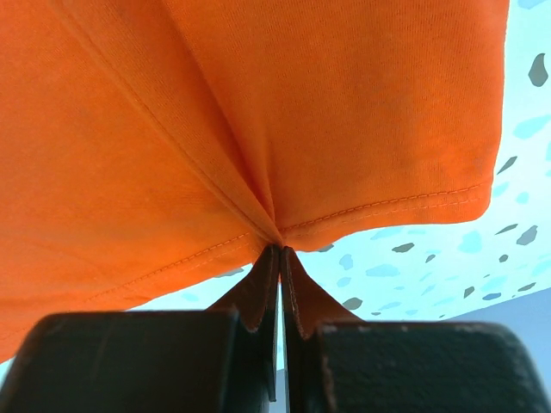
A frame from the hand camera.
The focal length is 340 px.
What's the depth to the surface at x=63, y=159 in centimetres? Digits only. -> 11.0
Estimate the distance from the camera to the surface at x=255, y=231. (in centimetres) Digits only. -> 14.7
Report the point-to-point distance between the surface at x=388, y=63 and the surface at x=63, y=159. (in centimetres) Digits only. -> 10.8
